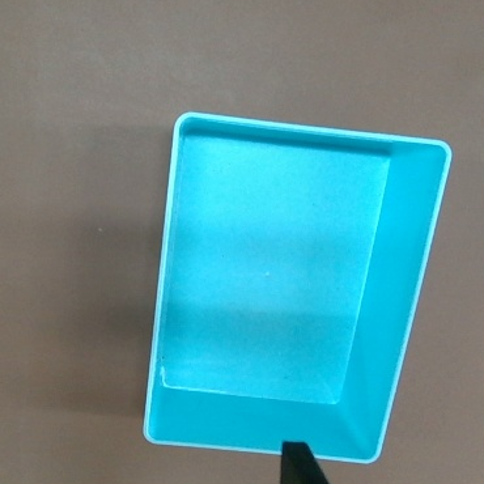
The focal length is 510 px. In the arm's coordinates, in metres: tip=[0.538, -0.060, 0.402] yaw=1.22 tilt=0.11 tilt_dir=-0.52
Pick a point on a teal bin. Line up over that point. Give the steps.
Teal bin: at (300, 228)
Going straight down, the gripper lands at: (161, 262)
Gap right in the picture ≈ 0.149 m
Gap up in the picture ≈ 0.017 m
Picture right, in the arm's axes = (cos(yaw), sin(yaw)) = (cos(1.22), sin(1.22)) = (0.344, 0.939)
Picture up, in the arm's axes = (-sin(yaw), cos(yaw)) = (-0.939, 0.344)
Move = gap right · picture right + gap up · picture up = 0.149 · (0.344, 0.939) + 0.017 · (-0.939, 0.344) = (0.035, 0.146) m
Goal = tip + move = (0.538, -0.060) + (0.035, 0.146) = (0.573, 0.086) m
Distance to move = √(0.035² + 0.146²) = 0.150 m
Lined up already (within 0.02 m)? 0.150 ≥ 0.02, so no
